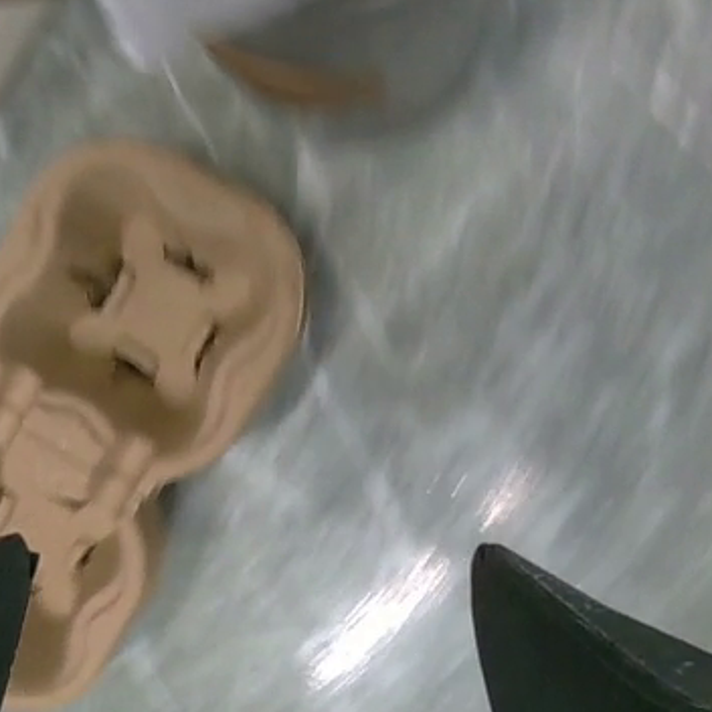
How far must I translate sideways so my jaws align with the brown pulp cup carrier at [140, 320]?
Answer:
5.1 cm to the left.
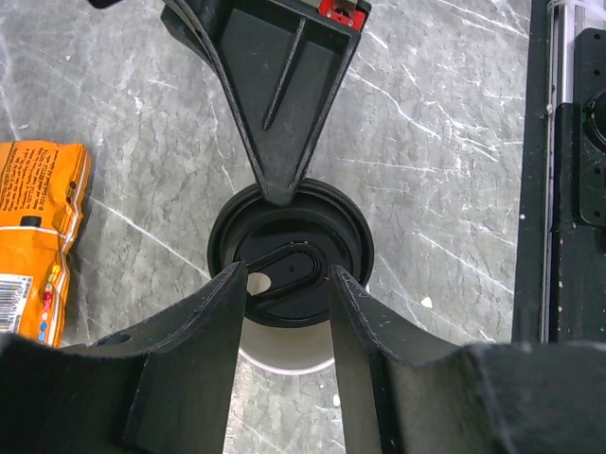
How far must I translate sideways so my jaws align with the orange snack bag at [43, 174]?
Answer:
18.4 cm to the left.
